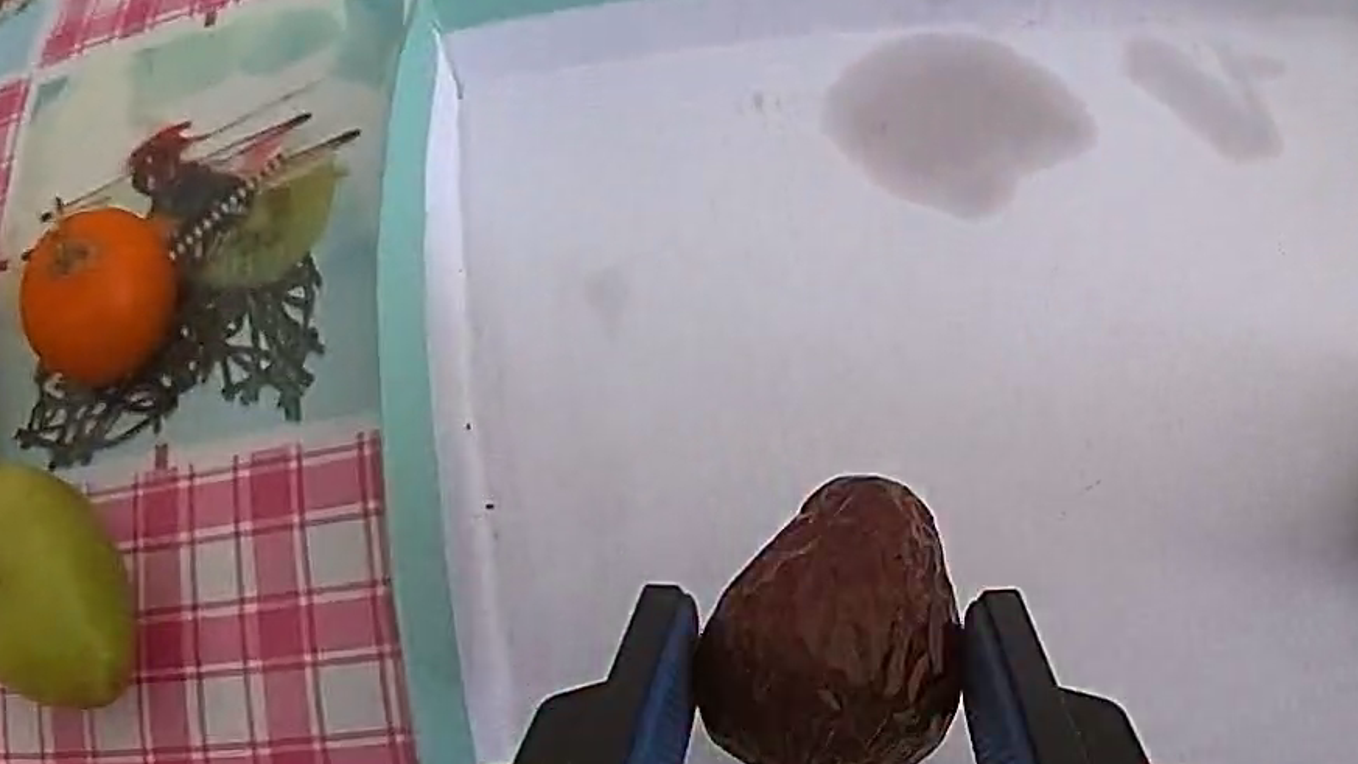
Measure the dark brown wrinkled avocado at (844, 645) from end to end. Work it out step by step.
True span ≈ 3.2 cm
Opposite edges: (753, 560), (942, 736)
Span in pixels = √((942 − 753)² + (736 − 560)²) = 258 px
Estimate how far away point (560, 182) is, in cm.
18.8
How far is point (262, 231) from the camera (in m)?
0.182
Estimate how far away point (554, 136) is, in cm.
19.3
